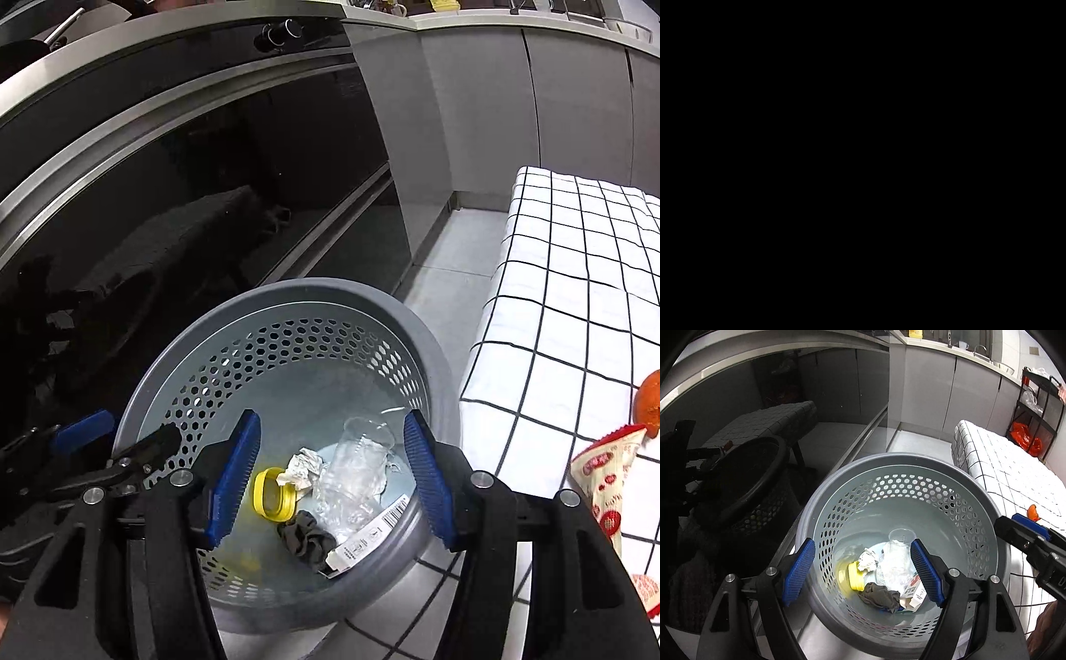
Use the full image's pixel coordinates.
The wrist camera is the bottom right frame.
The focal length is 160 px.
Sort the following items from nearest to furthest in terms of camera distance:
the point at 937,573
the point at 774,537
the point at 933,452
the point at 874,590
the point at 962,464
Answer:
the point at 937,573 < the point at 774,537 < the point at 874,590 < the point at 962,464 < the point at 933,452

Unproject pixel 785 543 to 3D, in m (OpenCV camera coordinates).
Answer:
(-0.128, 0.072, 0.227)

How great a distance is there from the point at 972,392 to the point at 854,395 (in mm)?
997

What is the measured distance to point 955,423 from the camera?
3.058 feet

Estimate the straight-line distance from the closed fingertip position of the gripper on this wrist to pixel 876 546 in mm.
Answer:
260

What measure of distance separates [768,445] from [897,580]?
0.376 metres

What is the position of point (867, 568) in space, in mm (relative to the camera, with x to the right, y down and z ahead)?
(8, 156, 332)

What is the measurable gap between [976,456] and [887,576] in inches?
13.73

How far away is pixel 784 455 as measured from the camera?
0.637 feet

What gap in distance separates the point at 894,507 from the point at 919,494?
0.058 metres

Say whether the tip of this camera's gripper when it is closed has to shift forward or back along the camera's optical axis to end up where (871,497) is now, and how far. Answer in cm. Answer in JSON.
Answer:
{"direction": "forward", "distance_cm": 14.1}

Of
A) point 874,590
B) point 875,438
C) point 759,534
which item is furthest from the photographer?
point 875,438

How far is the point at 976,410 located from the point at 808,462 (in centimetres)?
120.6

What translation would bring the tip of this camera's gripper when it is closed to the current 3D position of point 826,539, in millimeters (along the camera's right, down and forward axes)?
(-50, 20, 78)

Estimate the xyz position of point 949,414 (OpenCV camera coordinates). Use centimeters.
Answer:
(64.7, -63.4, 90.3)

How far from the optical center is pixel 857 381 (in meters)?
0.295

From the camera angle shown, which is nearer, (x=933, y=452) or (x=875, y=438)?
(x=875, y=438)

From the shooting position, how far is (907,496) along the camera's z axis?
0.919 ft

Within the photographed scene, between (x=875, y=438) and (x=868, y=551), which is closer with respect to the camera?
(x=868, y=551)

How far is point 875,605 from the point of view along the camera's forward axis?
28.3 cm

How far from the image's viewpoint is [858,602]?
290 mm

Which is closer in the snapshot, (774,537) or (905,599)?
(774,537)

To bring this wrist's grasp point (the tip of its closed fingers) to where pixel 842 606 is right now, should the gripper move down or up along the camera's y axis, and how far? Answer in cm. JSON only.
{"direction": "down", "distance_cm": 8.5}

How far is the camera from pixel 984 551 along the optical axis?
0.537ft

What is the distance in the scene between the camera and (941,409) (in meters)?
0.908

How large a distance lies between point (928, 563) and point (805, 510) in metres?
0.138

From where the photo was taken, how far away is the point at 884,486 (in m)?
0.263
